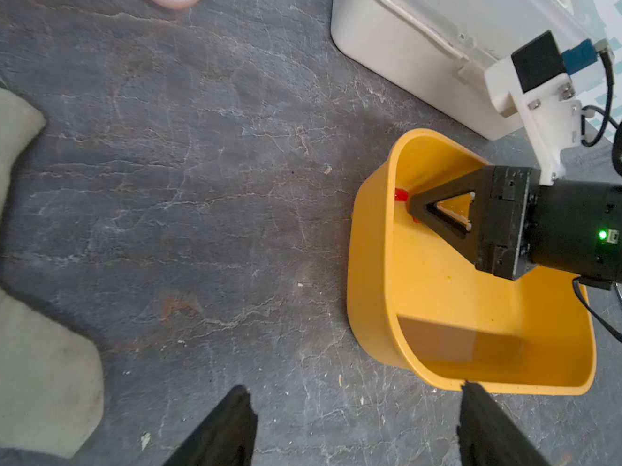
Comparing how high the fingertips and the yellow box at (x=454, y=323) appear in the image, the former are lower.
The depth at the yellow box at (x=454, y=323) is 28.1 cm.
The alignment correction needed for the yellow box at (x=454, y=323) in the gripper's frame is 9.3 cm to the right and 11.1 cm down.
